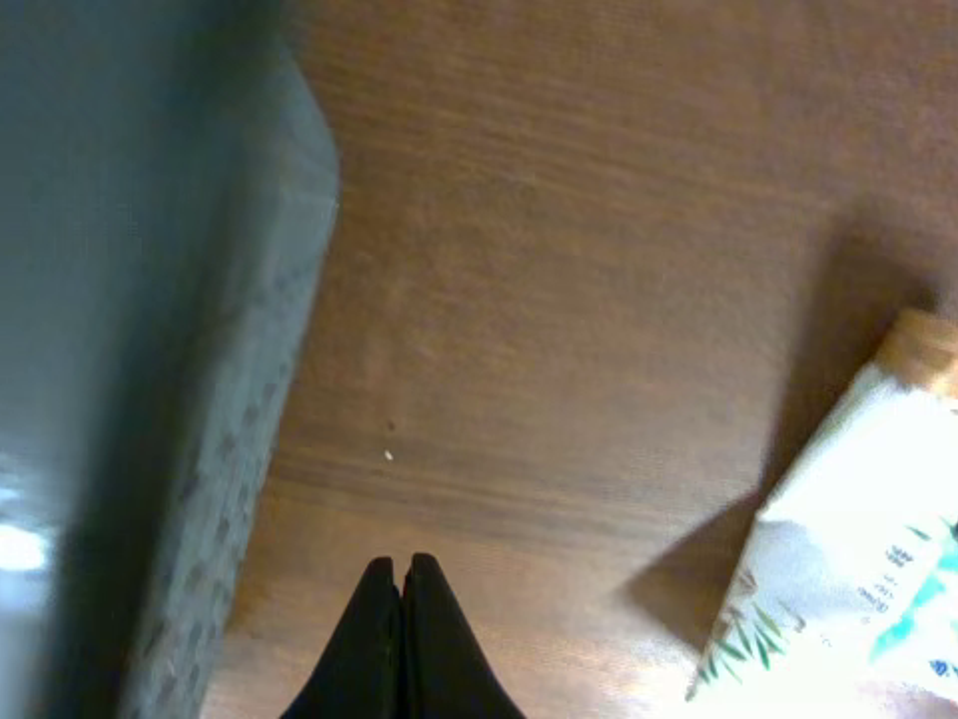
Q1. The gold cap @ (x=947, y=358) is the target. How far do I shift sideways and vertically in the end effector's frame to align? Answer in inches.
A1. right by 8.4 / down by 1.5

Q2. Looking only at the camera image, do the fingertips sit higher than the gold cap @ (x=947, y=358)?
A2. no

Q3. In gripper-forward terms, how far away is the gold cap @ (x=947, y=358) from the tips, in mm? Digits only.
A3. 159

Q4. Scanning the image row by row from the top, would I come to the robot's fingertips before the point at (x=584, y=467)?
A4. no

